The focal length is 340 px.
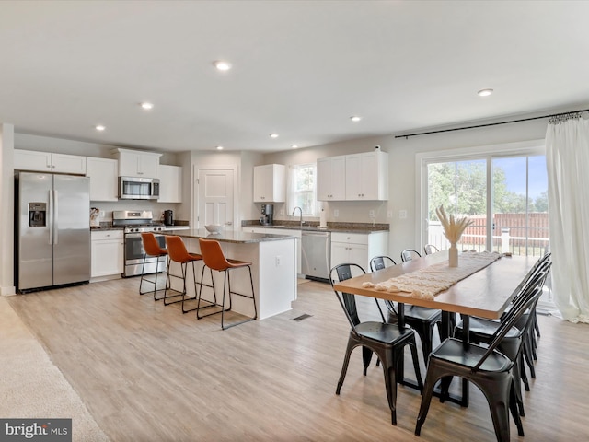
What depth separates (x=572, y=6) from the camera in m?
2.03

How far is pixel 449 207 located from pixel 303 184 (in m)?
2.86

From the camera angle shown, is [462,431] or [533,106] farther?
[533,106]

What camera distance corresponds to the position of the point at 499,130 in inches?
176

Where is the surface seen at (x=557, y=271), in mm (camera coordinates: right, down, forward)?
(3086, 589, 3953)

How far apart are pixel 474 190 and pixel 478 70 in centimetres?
221

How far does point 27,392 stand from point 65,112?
3.36 metres

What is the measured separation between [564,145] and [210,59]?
4005 millimetres

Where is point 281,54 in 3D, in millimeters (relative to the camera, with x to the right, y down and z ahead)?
(-105, -1313, 2660)

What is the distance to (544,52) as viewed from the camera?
260 centimetres

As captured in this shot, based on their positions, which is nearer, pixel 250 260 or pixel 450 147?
pixel 250 260

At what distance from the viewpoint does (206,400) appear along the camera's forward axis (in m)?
2.22

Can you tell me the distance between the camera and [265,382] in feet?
8.01

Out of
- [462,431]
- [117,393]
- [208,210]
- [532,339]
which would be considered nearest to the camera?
[462,431]

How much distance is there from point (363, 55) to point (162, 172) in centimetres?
535

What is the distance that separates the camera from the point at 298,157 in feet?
22.3

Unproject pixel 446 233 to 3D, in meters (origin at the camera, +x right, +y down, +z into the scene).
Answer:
(1.26, 0.10, 2.78)

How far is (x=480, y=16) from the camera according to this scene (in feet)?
6.93

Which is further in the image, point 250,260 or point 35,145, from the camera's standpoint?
point 35,145

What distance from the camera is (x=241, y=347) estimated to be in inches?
120

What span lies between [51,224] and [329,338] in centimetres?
454

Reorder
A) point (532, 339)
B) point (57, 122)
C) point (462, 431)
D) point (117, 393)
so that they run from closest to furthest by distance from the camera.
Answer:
point (462, 431), point (117, 393), point (532, 339), point (57, 122)

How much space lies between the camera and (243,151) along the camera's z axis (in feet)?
22.9
